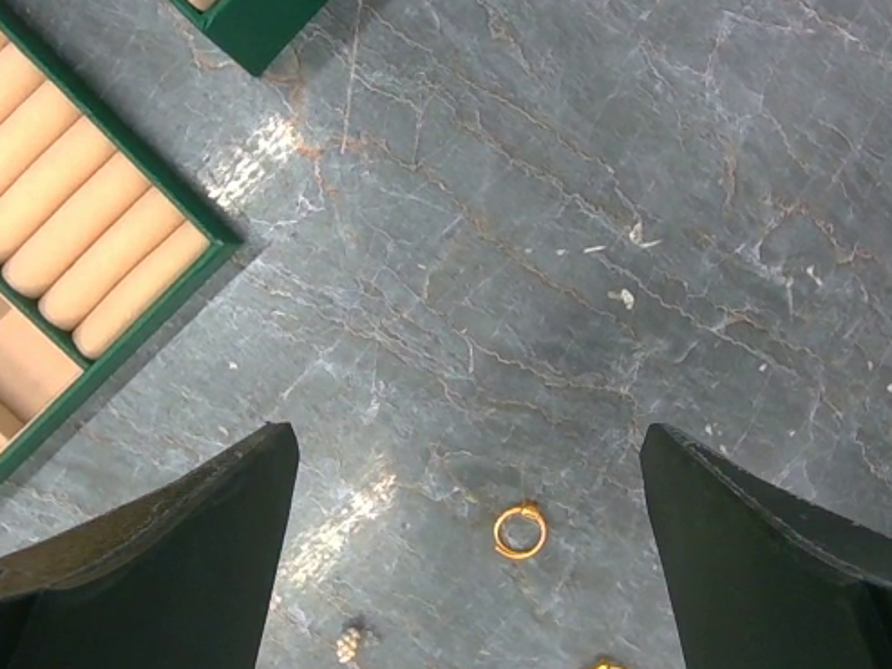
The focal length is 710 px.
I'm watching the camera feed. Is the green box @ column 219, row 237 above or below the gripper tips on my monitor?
Above.

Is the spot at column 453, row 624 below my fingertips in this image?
Yes.

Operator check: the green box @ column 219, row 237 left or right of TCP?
Left.

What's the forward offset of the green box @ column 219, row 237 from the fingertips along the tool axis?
~112 millimeters.

